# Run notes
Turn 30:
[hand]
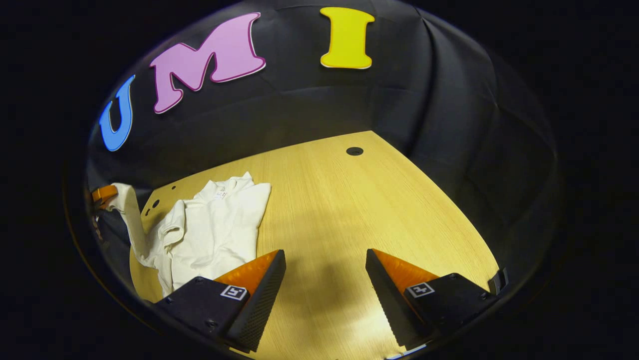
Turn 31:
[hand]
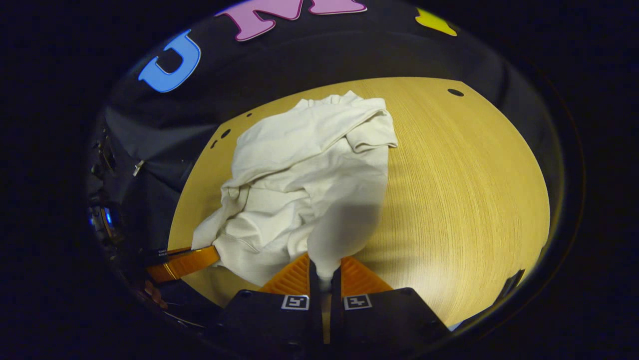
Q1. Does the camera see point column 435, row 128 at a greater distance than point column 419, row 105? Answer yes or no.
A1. no

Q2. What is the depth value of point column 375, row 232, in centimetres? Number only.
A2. 20.1

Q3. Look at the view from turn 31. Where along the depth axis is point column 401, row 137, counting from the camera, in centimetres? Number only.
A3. 26.8

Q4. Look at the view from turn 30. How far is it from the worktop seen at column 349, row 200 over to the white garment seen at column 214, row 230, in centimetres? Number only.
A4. 31.5

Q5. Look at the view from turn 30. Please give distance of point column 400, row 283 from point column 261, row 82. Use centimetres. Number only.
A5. 51.9

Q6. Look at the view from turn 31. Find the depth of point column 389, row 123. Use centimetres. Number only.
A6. 26.3

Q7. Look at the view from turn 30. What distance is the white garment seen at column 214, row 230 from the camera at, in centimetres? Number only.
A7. 28.9

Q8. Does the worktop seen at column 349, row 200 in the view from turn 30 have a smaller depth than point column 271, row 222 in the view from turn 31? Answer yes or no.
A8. no

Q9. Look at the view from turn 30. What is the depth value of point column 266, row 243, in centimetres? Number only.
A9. 28.2

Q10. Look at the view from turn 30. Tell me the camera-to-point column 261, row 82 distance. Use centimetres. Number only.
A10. 33.9

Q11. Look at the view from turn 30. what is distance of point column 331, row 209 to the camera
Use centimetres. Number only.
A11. 33.1

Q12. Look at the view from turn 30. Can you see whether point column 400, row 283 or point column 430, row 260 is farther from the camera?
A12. point column 430, row 260

